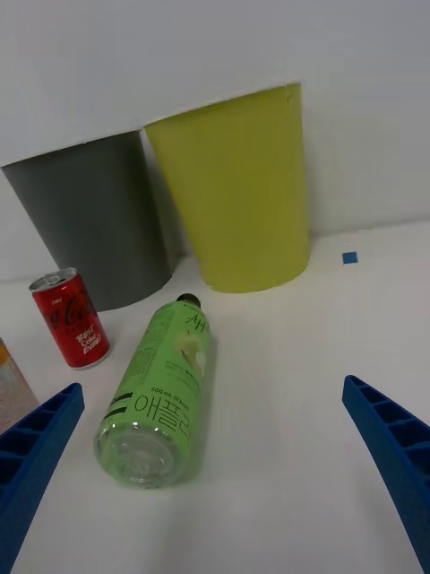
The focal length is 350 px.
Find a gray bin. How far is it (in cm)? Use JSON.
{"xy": [94, 220], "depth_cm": 46.4}
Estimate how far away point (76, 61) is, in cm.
54.2
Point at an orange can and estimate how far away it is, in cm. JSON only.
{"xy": [13, 387], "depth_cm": 29.2}
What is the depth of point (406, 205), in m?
0.544
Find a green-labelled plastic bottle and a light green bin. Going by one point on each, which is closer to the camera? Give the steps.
Green-labelled plastic bottle: pixel (164, 396), depth ~ 23.4 cm
Light green bin: pixel (236, 187), depth ~ 39.8 cm
Comparison: 23.4 < 39.8
Answer: green-labelled plastic bottle
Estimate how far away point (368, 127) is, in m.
0.505
